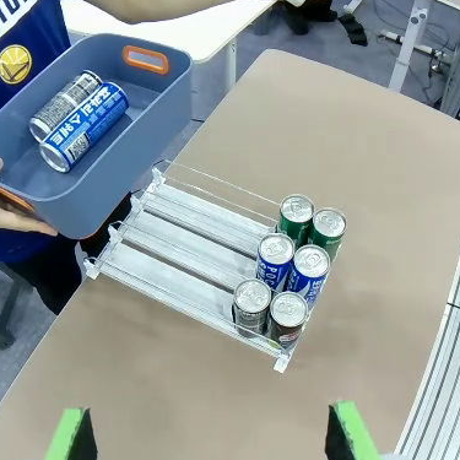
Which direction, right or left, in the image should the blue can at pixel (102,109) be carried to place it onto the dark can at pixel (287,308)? Right
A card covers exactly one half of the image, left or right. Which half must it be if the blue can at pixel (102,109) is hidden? Left
